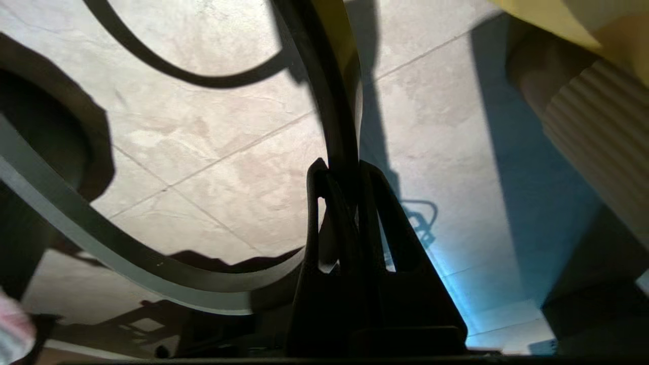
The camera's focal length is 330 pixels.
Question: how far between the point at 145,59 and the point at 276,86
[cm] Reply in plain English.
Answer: I'd say 15.4 centimetres.

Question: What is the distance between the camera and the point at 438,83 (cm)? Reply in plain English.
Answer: Depth: 43.4 centimetres.

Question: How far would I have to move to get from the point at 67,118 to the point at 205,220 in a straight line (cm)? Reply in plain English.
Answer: Roughly 26.3 centimetres.

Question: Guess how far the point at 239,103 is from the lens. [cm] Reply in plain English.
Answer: Maybe 43.4 centimetres.

